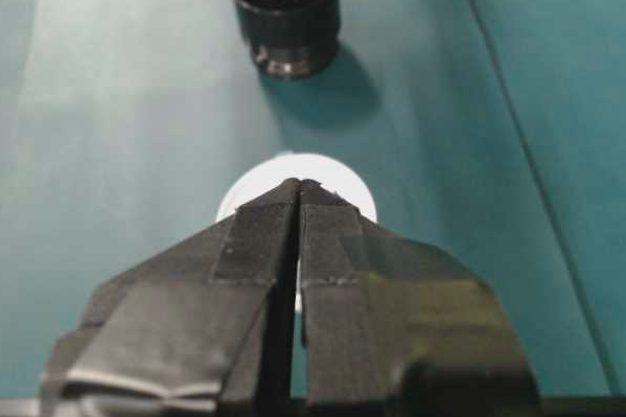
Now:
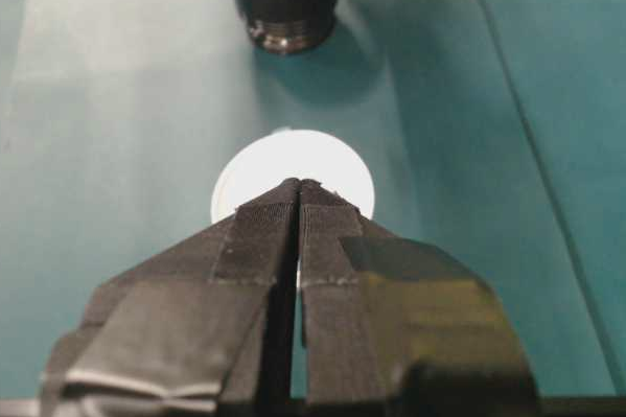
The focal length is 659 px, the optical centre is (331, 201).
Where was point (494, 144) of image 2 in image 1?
[495, 168]
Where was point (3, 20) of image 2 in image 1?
[12, 45]
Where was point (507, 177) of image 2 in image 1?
[508, 200]
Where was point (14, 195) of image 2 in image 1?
[18, 217]
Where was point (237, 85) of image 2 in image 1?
[241, 109]
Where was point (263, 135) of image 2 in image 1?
[265, 159]
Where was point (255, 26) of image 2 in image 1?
[259, 52]
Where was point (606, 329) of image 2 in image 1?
[608, 352]
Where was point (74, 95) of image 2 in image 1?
[80, 119]
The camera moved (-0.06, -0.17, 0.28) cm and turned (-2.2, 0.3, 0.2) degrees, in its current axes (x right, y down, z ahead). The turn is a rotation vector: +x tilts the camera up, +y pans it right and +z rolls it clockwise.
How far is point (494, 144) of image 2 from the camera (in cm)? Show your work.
Same point in image 1: (495, 168)
Lens distortion: small
Without the rotation = (495, 168) rotated by (2.2, -0.3, -0.2) degrees = (492, 142)
Shift in x = 492 − 494 = -2 px, too small to triangulate
Estimated depth ≈ 40.7 cm
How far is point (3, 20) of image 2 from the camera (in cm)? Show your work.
Same point in image 1: (12, 45)
Lens distortion: small
Without the rotation = (12, 45) rotated by (2.2, -0.3, -0.2) degrees = (4, 19)
Shift in x = 4 − 3 = 1 px, too small to triangulate
Estimated depth ≈ 49.7 cm
